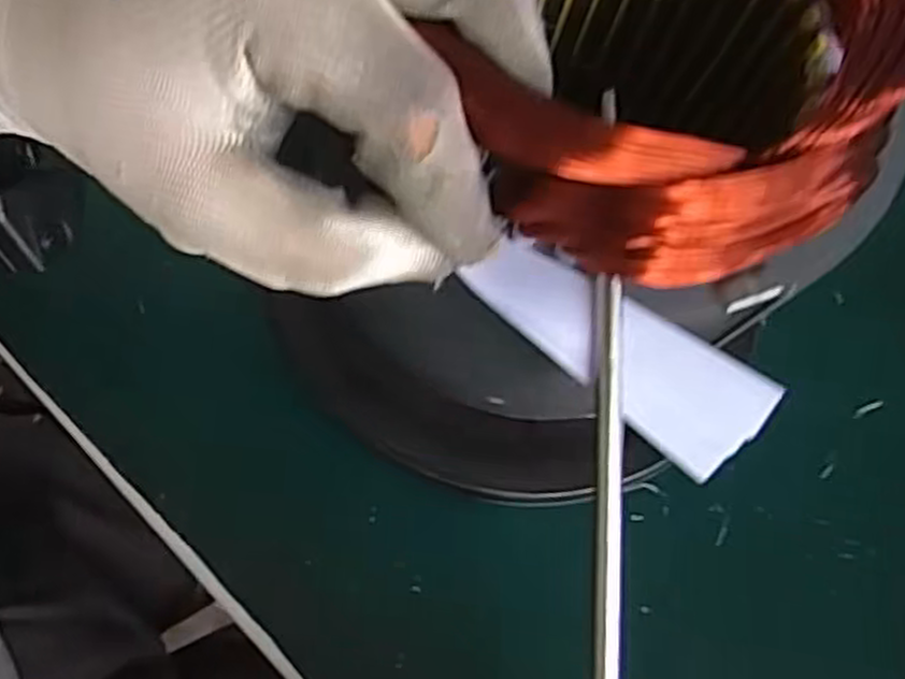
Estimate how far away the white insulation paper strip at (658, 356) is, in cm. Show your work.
Endpoints: (504, 242), (746, 444)
Real span ≈ 7.2 cm
Span in the image = √((746 − 504)² + (444 − 242)²) = 315 px
Focal length ≈ 830 px
Distance from the camera = focal length × real span ÷ span in the image = 830 × 7.2 ÷ 315 = 19.0 cm
